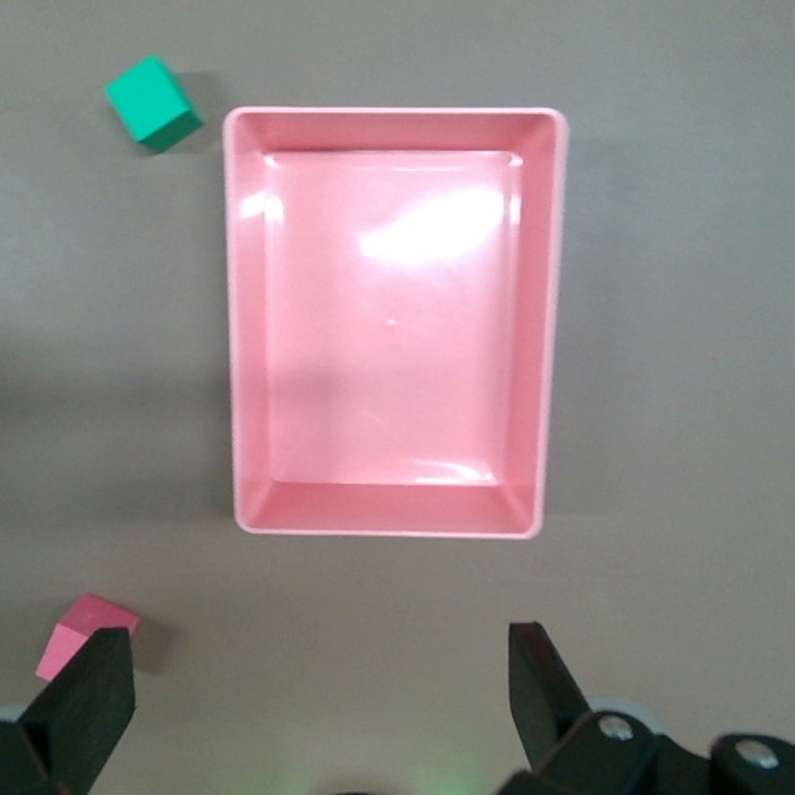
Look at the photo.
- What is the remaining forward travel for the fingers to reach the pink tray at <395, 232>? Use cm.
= 41.5
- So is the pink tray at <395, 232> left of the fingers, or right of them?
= right
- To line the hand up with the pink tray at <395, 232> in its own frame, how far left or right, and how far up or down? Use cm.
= 4.2 to the right, then 15.9 up
